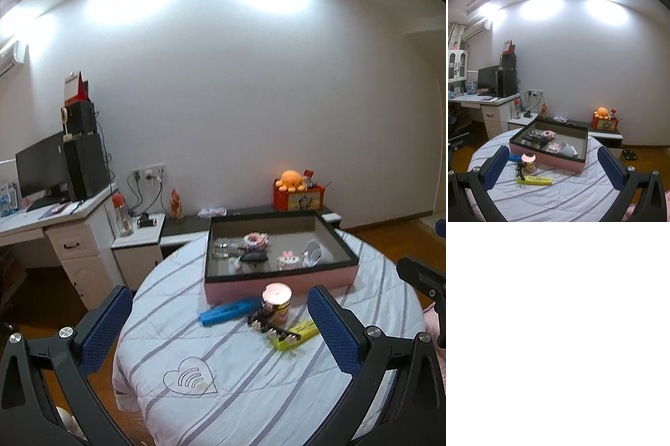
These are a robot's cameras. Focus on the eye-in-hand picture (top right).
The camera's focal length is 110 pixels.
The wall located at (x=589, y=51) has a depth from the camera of 1.19 m.
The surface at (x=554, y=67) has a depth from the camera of 1.31 m.
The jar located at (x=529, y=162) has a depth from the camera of 0.27 m.
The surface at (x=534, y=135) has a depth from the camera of 0.47 m.
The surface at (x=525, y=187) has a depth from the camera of 0.22 m.
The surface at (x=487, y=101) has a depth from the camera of 1.00 m.
